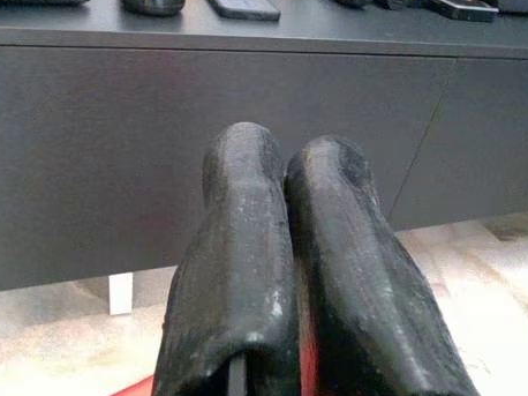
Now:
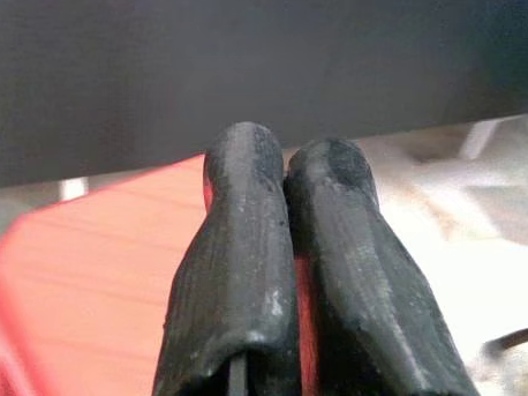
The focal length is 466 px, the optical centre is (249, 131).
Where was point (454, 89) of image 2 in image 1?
out of view
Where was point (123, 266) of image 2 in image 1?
out of view
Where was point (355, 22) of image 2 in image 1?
[451, 102]
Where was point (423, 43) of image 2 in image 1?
[527, 122]
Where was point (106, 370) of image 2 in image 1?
out of view
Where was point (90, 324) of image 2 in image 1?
out of view
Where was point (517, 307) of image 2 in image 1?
out of view
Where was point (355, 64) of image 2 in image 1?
[447, 146]
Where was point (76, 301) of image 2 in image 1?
out of view
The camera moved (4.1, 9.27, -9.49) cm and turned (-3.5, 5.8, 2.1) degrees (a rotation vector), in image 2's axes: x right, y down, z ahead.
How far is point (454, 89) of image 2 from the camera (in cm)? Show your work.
In image 1: out of view, so can't triangulate
Estimated depth ≈ 102.0 cm
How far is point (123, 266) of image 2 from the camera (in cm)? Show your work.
In image 1: out of view, so can't triangulate
Estimated depth ≈ 37.1 cm
